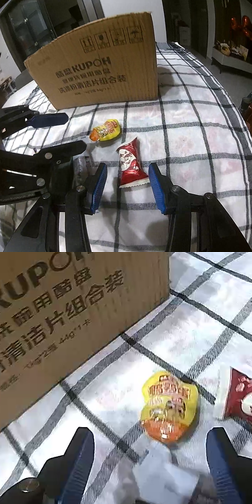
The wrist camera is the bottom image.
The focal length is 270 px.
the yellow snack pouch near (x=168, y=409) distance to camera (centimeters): 15
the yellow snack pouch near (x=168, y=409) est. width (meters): 0.04
